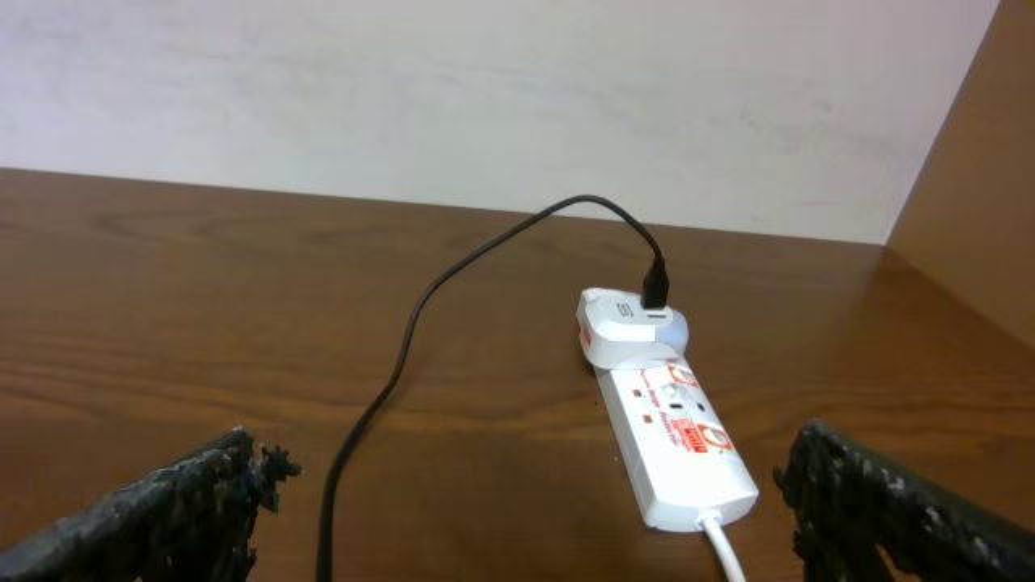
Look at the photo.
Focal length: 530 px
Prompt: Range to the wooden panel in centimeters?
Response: 53.6

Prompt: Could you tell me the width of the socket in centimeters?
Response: 6.2

